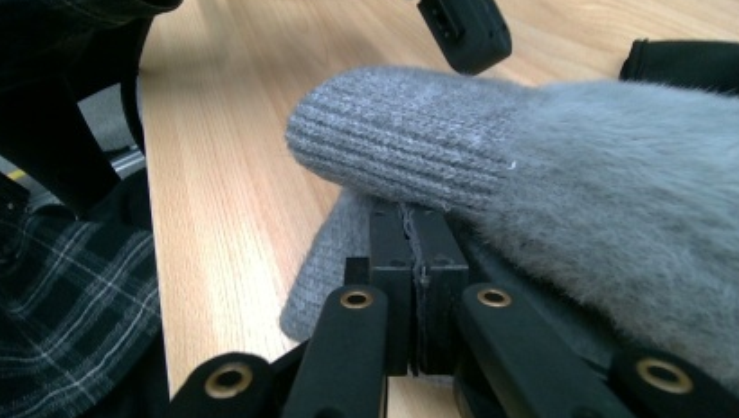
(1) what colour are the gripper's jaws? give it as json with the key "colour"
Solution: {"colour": "black"}
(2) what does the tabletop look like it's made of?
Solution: light wood or wood-effect laminate
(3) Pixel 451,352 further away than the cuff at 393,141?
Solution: No.
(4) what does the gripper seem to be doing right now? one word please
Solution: gripping
